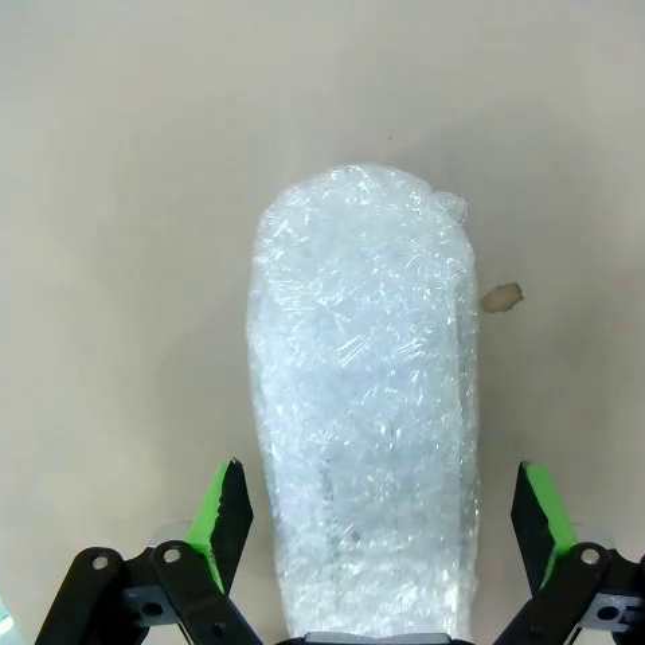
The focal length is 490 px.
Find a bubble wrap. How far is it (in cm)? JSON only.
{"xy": [362, 316], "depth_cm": 10.3}
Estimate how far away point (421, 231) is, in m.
0.104
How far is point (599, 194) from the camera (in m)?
0.161
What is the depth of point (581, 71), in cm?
15.4
